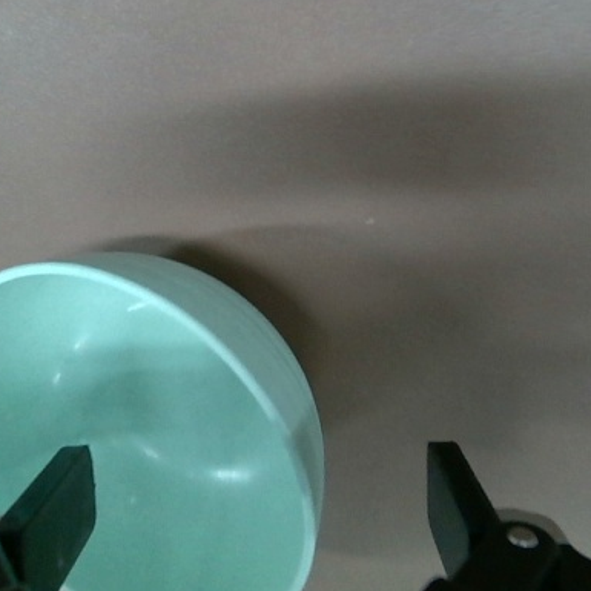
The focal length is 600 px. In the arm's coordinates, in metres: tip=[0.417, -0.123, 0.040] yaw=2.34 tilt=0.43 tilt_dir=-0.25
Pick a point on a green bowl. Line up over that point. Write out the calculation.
Green bowl: at (131, 356)
Spot straight below the gripper: (318, 368)
Gap right in the picture ≈ -0.070 m
Gap up in the picture ≈ -0.005 m (measured parallel to the ground, though from here the point appears above the landing spot)
Picture right, in the arm's axes = (cos(yaw), sin(yaw)) = (cos(2.34), sin(2.34)) = (-0.696, 0.718)
Picture up, in the arm's axes = (-sin(yaw), cos(yaw)) = (-0.718, -0.696)
Move = gap right × picture right + gap up × picture up = -0.070 × (-0.696, 0.718) + (-0.005) × (-0.718, -0.696) = (0.052, -0.047) m
New position = tip + move = (0.417, -0.123) + (0.052, -0.047) = (0.469, -0.170) m
Length of the move = √(0.052² + (-0.047)²) = 0.070 m
Lined up already (within 0.02 m)? 0.070 ≥ 0.02, so no
